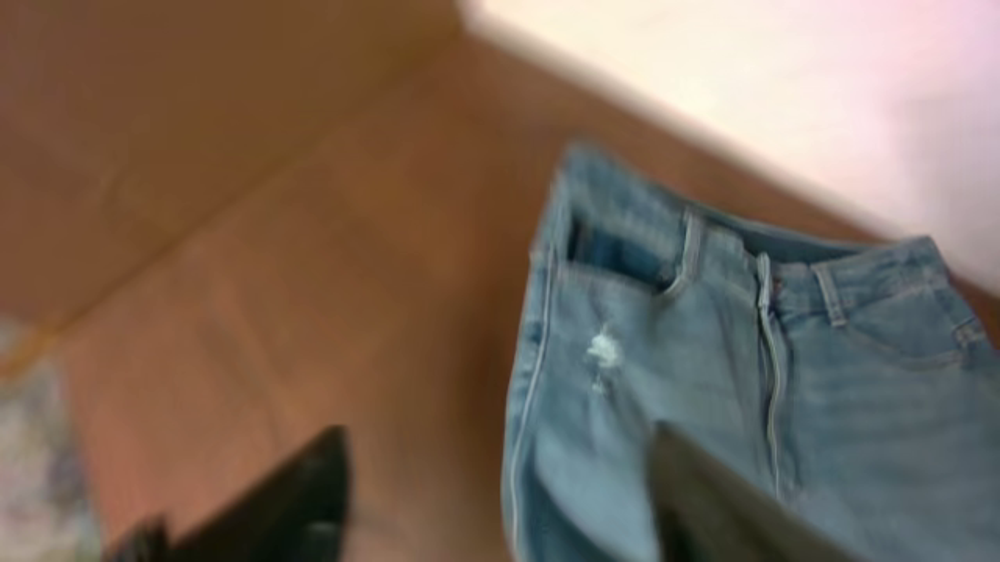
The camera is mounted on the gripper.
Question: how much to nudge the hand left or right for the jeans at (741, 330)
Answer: 22.8 centimetres to the right

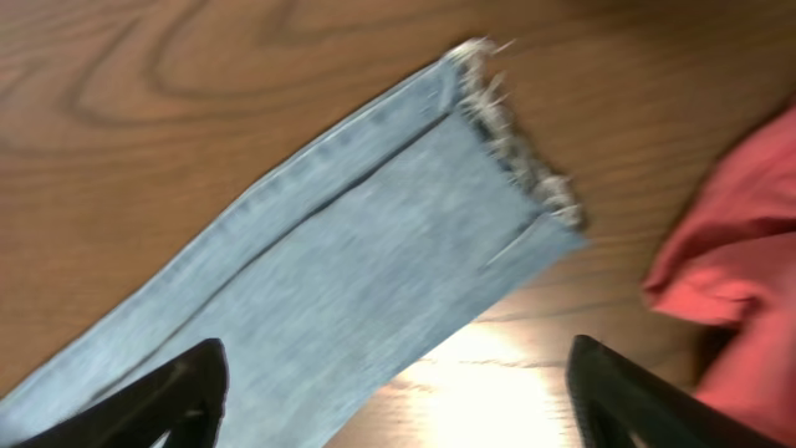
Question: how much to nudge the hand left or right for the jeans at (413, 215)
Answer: 1.1 centimetres to the right

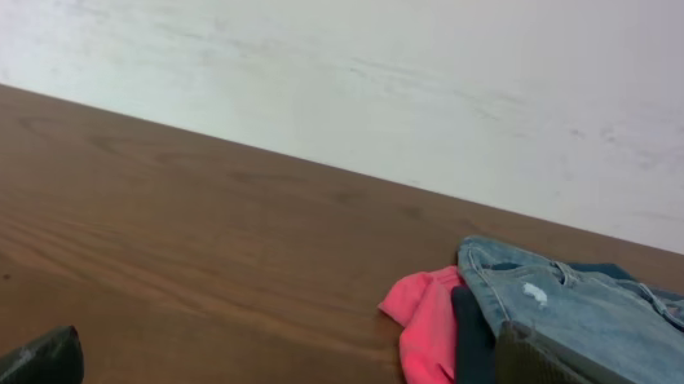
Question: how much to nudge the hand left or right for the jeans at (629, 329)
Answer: 27.8 centimetres to the right

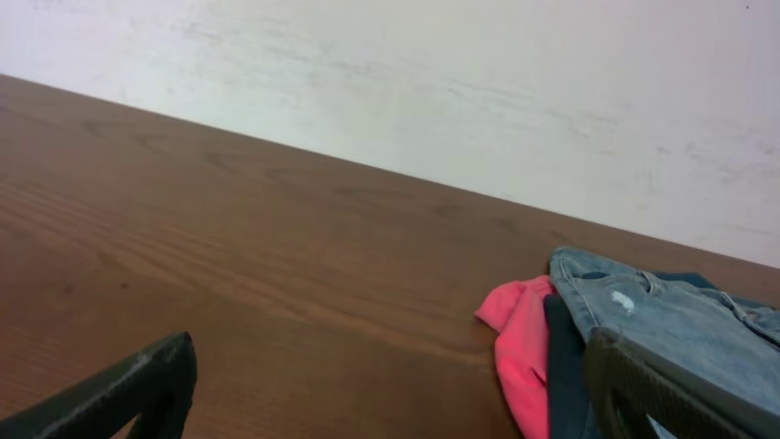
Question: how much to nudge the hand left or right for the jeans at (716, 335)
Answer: 28.1 centimetres to the right

